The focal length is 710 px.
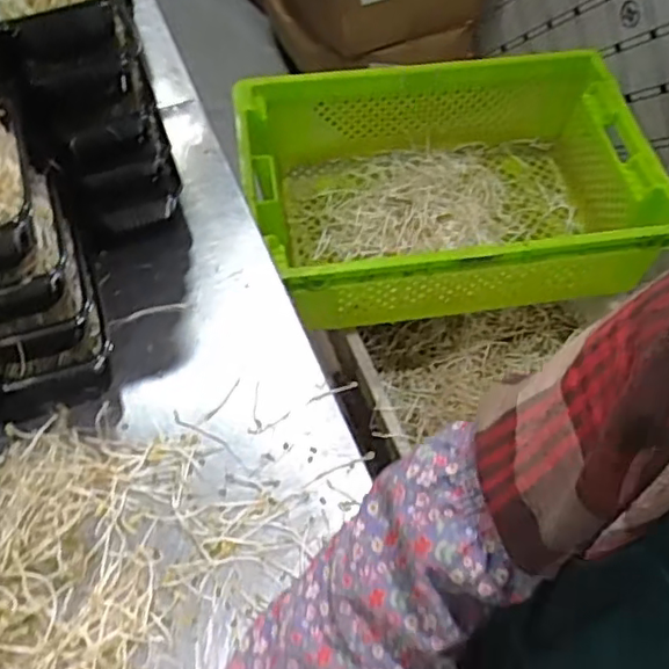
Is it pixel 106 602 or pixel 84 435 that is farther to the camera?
pixel 84 435

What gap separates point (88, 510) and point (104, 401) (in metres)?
0.122

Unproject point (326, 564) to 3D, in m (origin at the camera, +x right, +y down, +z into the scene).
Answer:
(-0.005, 0.153, 0.475)

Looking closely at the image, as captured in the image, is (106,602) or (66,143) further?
(66,143)

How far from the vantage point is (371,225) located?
1.158 metres

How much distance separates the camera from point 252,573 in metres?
0.647

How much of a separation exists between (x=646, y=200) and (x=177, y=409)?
750 mm

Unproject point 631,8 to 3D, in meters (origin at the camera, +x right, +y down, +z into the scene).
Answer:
(0.663, -0.727, 1.579)

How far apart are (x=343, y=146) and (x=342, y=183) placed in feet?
0.239

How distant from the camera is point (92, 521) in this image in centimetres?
66.9

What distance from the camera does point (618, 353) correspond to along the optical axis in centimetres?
29.6

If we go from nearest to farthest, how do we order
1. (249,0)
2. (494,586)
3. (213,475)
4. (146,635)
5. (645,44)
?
(494,586)
(146,635)
(213,475)
(645,44)
(249,0)

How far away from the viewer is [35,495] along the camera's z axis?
672mm

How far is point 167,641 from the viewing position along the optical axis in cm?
61.3

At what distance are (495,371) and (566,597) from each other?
83.2cm

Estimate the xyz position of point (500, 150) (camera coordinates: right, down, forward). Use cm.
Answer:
(30.6, -34.0, 130.9)

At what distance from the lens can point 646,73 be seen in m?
1.597

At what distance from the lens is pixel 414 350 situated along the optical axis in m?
1.237

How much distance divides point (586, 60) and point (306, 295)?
63.8cm

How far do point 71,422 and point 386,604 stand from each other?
1.413ft

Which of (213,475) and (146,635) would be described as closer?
(146,635)

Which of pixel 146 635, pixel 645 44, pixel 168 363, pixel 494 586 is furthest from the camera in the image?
pixel 645 44

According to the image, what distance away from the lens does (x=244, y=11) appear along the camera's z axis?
8.478 feet
